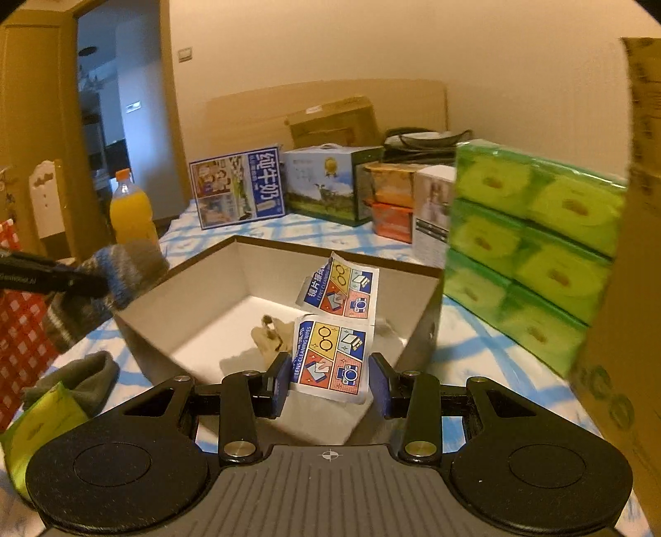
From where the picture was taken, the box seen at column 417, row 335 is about 10 inches away.
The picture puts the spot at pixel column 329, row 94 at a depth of 56 inches.
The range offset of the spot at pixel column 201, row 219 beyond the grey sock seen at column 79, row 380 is 24 inches.
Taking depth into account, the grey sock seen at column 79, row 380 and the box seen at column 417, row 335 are 17 inches apart.
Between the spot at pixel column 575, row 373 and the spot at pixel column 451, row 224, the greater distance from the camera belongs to the spot at pixel column 451, row 224.
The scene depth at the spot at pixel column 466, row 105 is 51 inches.
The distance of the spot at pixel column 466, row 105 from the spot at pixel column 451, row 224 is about 51 inches.
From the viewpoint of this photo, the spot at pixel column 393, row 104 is 58 inches away.
